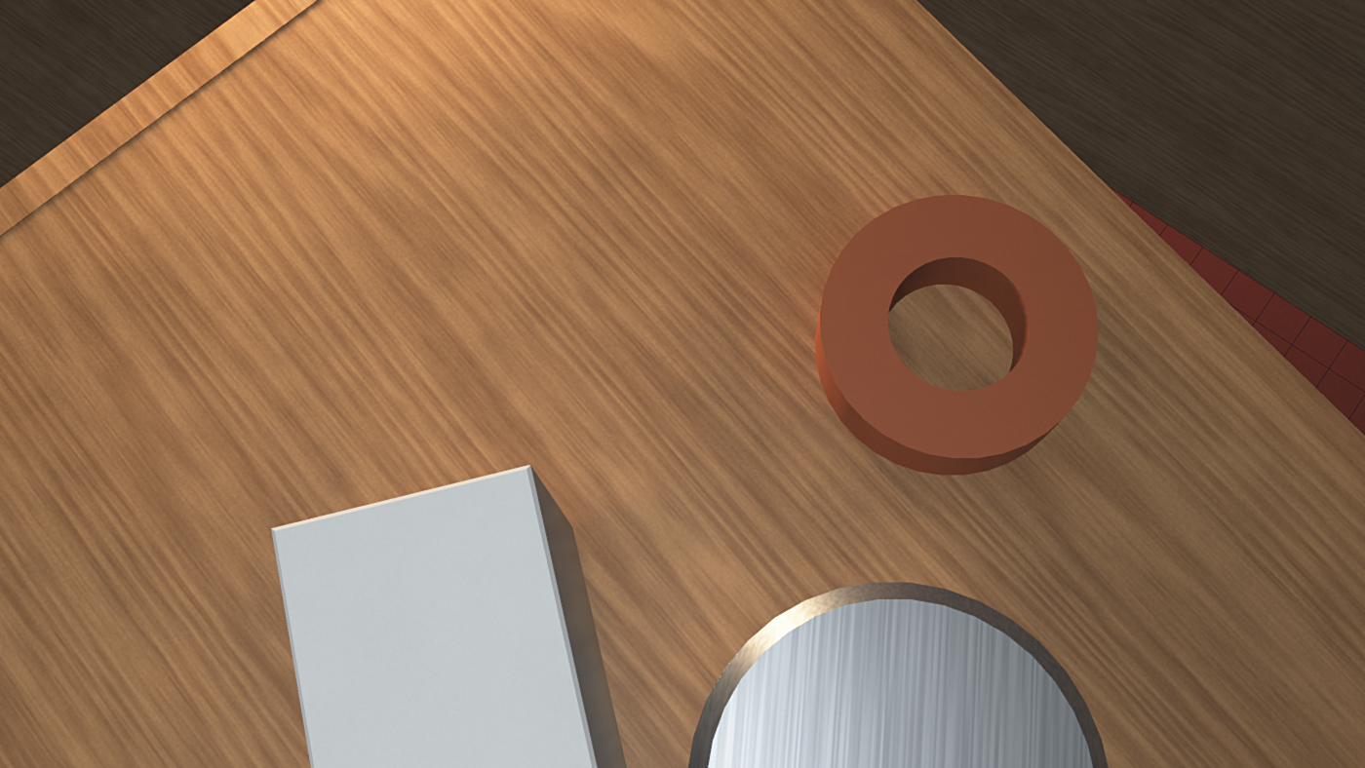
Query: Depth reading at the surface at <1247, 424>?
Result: approximately 0.328 metres
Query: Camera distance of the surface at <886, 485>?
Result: approximately 0.327 metres
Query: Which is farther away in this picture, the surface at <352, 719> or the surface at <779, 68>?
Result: the surface at <779, 68>
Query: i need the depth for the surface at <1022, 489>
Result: approximately 0.325 metres
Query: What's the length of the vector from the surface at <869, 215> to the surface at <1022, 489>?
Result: approximately 0.077 metres
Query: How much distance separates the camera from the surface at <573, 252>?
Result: approximately 0.345 metres
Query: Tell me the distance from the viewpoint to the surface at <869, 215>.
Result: approximately 0.345 metres
